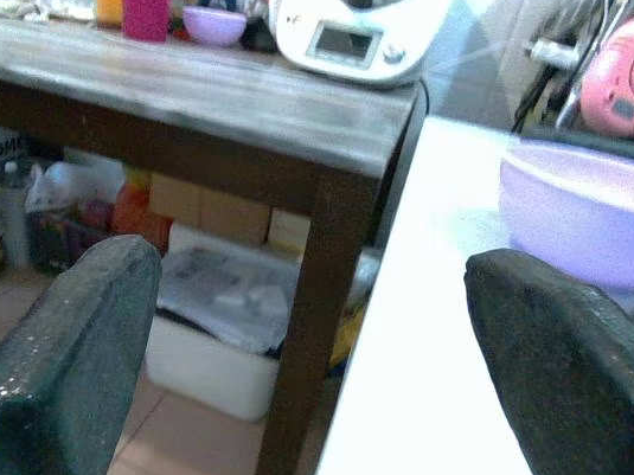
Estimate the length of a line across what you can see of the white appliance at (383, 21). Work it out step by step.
Actual span ≈ 28.4 cm
Edges: (276, 21), (442, 21)
Apparent span = 442 - 276 = 166 px
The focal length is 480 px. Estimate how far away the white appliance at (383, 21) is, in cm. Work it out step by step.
Depth = focal length * actual span / apparent span = 480 * 28.4 / 166 = 82.1 cm
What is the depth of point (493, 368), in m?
0.092
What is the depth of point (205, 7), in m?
1.086
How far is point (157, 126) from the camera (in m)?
0.546
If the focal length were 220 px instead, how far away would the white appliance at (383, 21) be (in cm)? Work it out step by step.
Depth = focal length * actual span / apparent span = 220 * 28.4 / 166 = 37.6 cm
